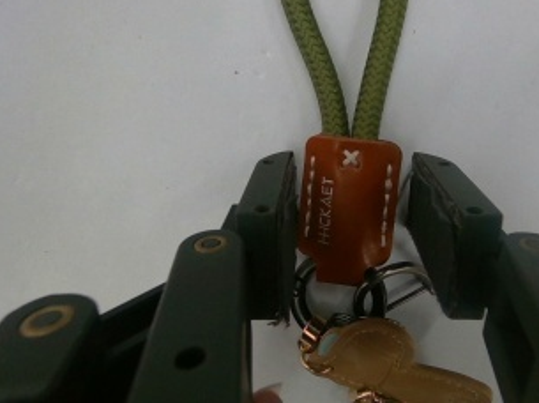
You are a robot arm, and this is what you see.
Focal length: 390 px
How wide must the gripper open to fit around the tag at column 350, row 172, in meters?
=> 0.022 m
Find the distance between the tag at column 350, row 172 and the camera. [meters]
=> 0.088 m
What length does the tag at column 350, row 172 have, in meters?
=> 0.035 m
